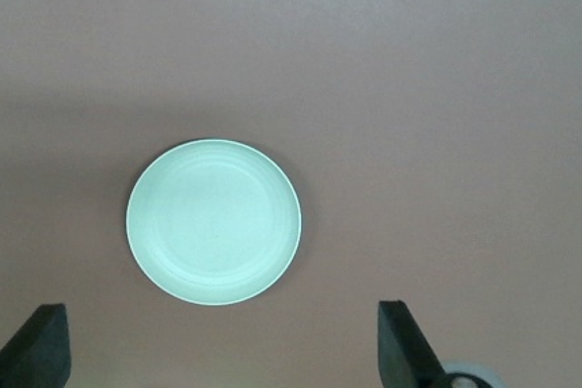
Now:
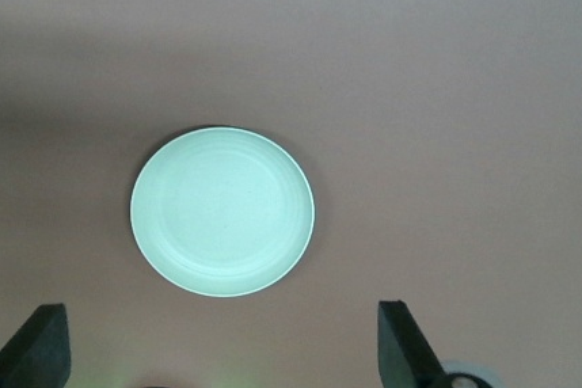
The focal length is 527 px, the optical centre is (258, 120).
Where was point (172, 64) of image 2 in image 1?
[163, 82]
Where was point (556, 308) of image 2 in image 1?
[540, 307]
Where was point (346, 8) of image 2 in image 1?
[322, 25]
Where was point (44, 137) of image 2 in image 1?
[43, 155]
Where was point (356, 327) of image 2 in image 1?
[347, 333]
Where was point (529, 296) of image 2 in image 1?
[513, 296]
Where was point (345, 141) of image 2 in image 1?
[327, 150]
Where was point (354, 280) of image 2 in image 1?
[343, 285]
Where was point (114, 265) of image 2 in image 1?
[111, 278]
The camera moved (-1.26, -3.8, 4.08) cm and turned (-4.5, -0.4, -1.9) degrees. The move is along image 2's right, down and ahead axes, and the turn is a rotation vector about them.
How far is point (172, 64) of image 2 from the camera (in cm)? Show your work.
Match in image 1: (163, 82)
Lens distortion: small
Corrected for the turn = (163, 82) rotated by (4.5, 0.4, 1.9) degrees = (168, 37)
Disparity in y = 37 − 64 = -27 px
Pixels from centre = 37 − 120 = -83 px
Depth = (focal length × move down − pixels from centre × move ahead) ÷ disparity = (527 × (-3.8) − (-83) × 4.08) ÷ (-27) = (-2002.6 − (-338.64)) ÷ (-27) = -1663.96 ÷ (-27) = 61.6 cm
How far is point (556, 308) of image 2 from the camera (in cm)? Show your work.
Match in image 1: (540, 307)
Lens distortion: small
Corrected for the turn = (540, 307) rotated by (4.5, 0.4, 1.9) degrees = (532, 271)
Disparity in y = 271 − 308 = -37 px
Pixels from centre = 271 − 120 = 151 px
Depth = (focal length × move down − pixels from centre × move ahead) ÷ disparity = (527 × (-3.8) − 151 × 4.08) ÷ (-37) = (-2002.6 − 616.08) ÷ (-37) = -2618.68 ÷ (-37) = 70.8 cm
